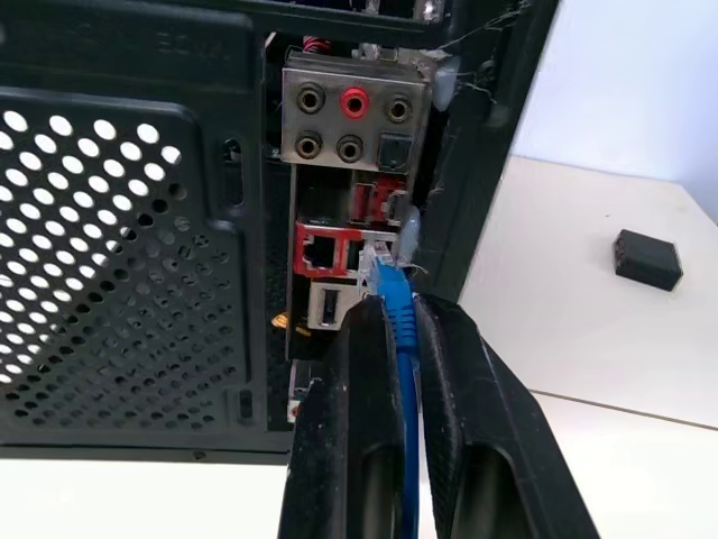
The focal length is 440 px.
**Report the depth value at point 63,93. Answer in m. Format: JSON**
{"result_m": 0.105}

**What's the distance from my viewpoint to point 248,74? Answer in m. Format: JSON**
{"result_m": 0.105}

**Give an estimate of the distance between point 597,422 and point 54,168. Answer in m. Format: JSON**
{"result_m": 0.280}

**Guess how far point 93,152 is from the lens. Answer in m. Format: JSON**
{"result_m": 0.115}

